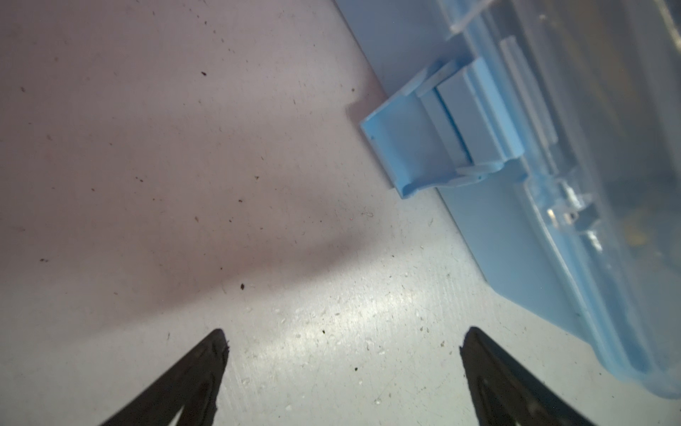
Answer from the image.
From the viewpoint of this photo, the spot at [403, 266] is 5.9 in away.
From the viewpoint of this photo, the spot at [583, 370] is 7.6 in away.
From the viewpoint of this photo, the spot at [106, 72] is 4.3 in away.
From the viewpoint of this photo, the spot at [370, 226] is 5.6 in away.
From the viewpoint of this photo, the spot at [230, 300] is 5.1 in away.
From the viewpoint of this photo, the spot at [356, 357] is 5.8 in away.
